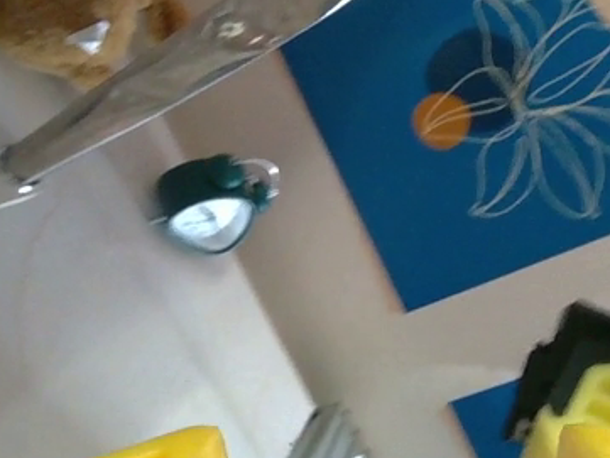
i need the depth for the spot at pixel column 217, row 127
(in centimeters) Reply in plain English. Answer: Seen from the camera, the spot at pixel column 217, row 127 lies at a depth of 78.8 cm.
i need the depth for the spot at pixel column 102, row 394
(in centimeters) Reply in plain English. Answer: Seen from the camera, the spot at pixel column 102, row 394 lies at a depth of 50.4 cm.
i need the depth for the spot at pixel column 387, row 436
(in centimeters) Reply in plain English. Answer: Seen from the camera, the spot at pixel column 387, row 436 lies at a depth of 84.1 cm.
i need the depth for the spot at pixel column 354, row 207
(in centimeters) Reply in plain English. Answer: Seen from the camera, the spot at pixel column 354, row 207 lies at a depth of 77.0 cm.
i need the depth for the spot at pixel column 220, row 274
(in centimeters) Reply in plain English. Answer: Seen from the camera, the spot at pixel column 220, row 274 lies at a depth of 70.5 cm.
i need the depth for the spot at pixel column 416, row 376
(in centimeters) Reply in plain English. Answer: Seen from the camera, the spot at pixel column 416, row 376 lies at a depth of 80.6 cm.
